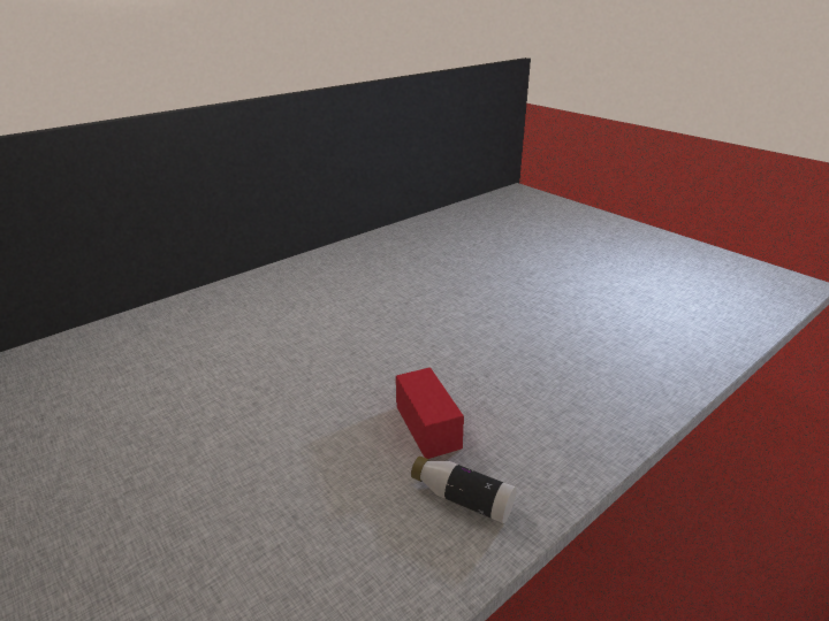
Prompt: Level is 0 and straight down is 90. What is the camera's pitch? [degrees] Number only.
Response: 31

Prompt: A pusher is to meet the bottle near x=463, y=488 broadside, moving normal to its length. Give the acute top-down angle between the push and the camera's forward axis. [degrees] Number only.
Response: 29

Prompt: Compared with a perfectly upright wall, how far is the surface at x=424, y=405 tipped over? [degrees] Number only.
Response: 90

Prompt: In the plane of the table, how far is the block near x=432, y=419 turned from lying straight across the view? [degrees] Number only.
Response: 69

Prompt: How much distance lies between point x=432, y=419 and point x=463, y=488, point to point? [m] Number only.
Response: 0.107

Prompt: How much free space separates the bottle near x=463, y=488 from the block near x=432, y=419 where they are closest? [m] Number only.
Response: 0.021

